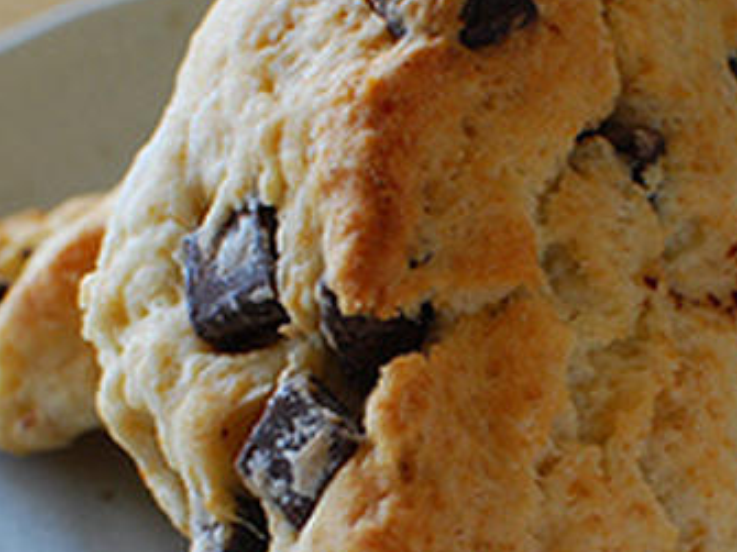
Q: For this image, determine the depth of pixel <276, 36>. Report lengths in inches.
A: 10.1 inches.
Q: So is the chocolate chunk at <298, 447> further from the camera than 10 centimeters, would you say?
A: Yes.
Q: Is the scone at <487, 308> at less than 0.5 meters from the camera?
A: Yes.
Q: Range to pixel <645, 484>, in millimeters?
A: 247 millimeters.
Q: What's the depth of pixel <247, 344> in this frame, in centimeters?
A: 24.9 centimeters.
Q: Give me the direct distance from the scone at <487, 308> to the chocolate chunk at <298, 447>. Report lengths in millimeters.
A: 22 millimeters.
